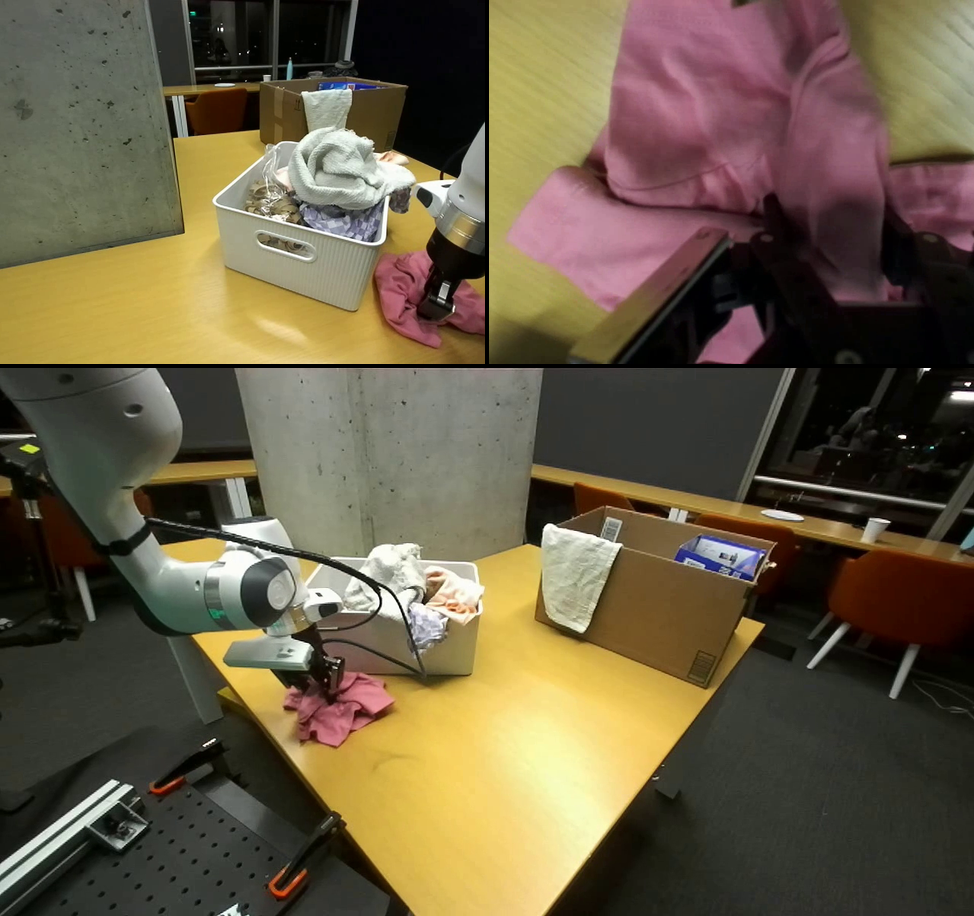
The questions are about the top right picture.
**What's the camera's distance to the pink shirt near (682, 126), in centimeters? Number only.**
17.1

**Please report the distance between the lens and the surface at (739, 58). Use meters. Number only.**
0.156

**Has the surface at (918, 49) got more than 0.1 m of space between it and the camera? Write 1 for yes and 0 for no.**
1

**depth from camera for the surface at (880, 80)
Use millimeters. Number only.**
153

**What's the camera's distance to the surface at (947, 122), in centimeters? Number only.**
15.5

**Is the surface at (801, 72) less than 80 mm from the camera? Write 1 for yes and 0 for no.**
0

